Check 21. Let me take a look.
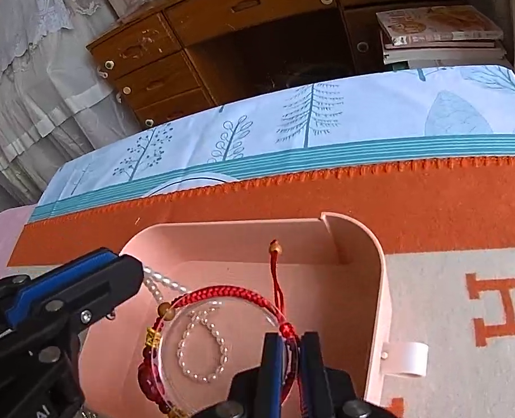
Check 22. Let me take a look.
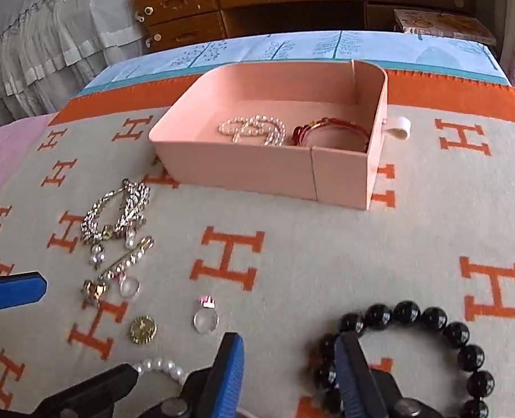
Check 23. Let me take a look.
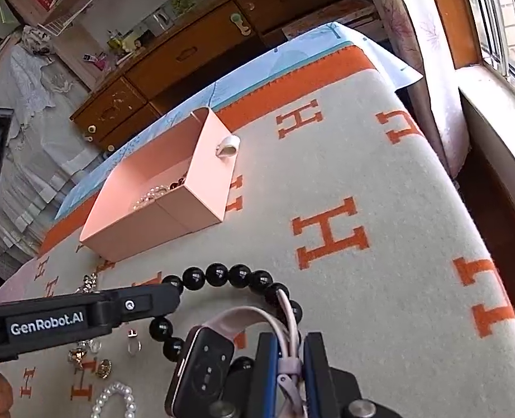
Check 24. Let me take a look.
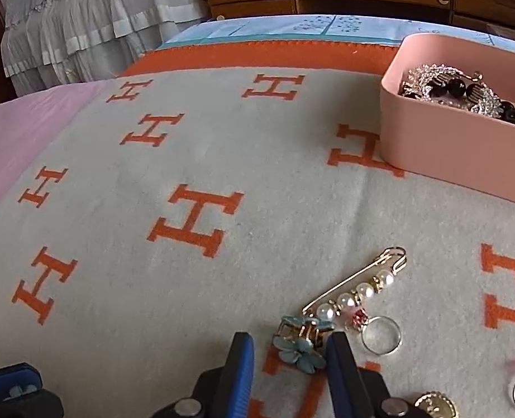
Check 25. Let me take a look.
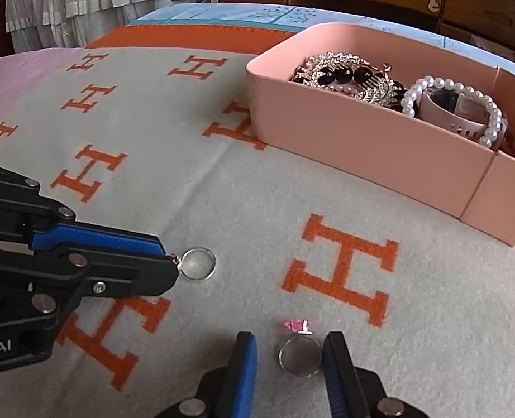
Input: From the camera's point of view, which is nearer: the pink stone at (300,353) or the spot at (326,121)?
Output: the pink stone at (300,353)
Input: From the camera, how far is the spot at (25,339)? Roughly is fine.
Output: 73 mm
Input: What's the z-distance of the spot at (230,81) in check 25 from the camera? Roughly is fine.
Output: 269 mm
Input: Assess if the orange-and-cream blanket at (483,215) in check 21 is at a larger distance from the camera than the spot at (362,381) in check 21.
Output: yes
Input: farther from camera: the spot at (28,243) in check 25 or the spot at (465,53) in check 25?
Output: the spot at (465,53) in check 25
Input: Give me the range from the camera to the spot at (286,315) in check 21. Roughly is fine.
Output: 195 mm
